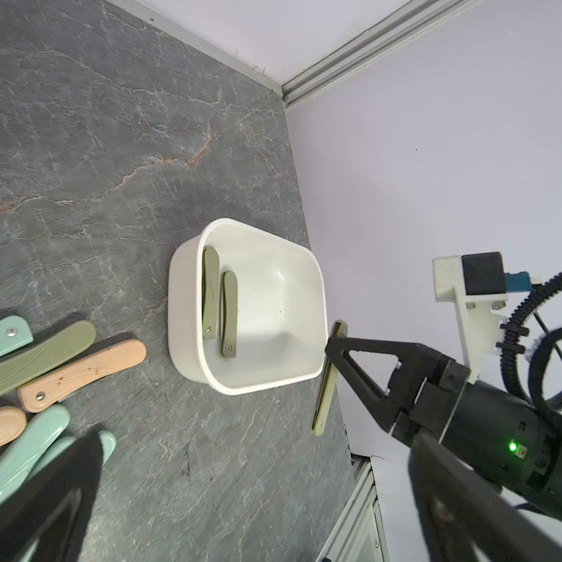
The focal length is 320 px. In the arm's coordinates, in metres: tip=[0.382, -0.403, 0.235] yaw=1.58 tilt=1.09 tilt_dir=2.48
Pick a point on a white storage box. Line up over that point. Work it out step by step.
White storage box: at (280, 338)
Where the gripper would land: (22, 414)
Gap right in the image ≈ 0.320 m
Gap up in the image ≈ 0.077 m
Image right, in the arm's axes = (cos(yaw), sin(yaw)) = (cos(1.58), sin(1.58)) = (-0.009, 1.000)
Image up, in the arm's axes = (-sin(yaw), cos(yaw)) = (-1.000, -0.009)
Move = gap right × image right + gap up × image up = 0.320 × (-0.009, 1.000) + 0.077 × (-1.000, -0.009) = (-0.080, 0.319) m
New position = tip + move = (0.382, -0.403) + (-0.080, 0.319) = (0.302, -0.084) m
Length of the move = √((-0.080)² + 0.319²) = 0.329 m
Lined up already (within 0.02 m)? 0.329 ≥ 0.02, so no
